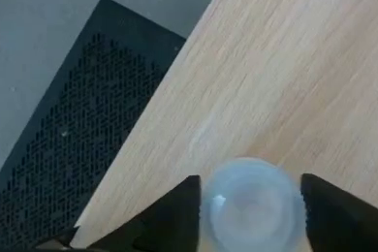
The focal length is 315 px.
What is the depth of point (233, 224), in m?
0.087
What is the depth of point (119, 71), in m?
0.572
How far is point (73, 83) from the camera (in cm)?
57.7
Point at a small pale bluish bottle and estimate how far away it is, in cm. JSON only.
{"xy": [248, 214], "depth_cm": 8.7}
